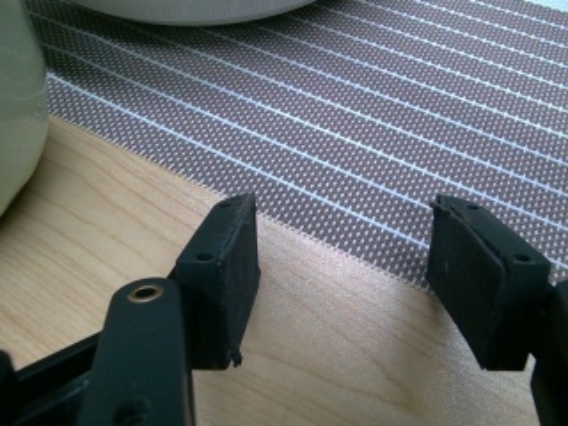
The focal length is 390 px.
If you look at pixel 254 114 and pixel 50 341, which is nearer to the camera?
pixel 50 341

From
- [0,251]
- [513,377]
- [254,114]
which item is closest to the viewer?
[513,377]

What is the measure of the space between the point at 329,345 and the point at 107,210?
0.077 meters

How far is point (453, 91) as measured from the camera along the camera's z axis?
0.461 feet

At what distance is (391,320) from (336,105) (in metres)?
0.078

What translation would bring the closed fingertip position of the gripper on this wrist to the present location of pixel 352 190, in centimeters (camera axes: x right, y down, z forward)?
(0.4, -1.4, 0.9)

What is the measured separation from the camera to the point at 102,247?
0.115 m

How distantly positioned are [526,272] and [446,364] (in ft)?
0.137

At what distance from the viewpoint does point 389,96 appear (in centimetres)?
14.0

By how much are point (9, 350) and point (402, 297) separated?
4.02 inches

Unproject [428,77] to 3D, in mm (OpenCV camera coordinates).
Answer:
(56, -52, 144)

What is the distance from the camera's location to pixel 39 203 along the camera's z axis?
124mm

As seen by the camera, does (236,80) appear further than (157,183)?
Yes

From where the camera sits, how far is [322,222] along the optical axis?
0.116 meters

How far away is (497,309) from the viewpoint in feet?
0.220

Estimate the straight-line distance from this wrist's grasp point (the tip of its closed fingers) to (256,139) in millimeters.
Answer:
46

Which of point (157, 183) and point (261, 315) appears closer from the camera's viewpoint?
point (261, 315)

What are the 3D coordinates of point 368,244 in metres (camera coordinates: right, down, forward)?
(0.025, 0.009, 0.112)

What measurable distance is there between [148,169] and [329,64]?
79mm

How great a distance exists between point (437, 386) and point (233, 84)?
12.0cm

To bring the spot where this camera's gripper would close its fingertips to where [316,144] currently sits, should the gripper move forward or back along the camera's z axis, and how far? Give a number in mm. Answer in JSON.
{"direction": "forward", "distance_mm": 19}

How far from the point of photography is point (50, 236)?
0.118 m

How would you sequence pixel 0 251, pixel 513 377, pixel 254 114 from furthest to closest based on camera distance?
1. pixel 254 114
2. pixel 0 251
3. pixel 513 377

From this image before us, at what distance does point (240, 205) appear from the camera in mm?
89

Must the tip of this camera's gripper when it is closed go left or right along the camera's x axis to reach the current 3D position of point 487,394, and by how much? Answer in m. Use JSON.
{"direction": "right", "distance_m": 0.032}

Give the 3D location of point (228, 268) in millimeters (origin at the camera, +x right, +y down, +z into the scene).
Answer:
(-10, 10, 70)

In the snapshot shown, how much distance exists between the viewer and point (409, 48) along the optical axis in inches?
6.03
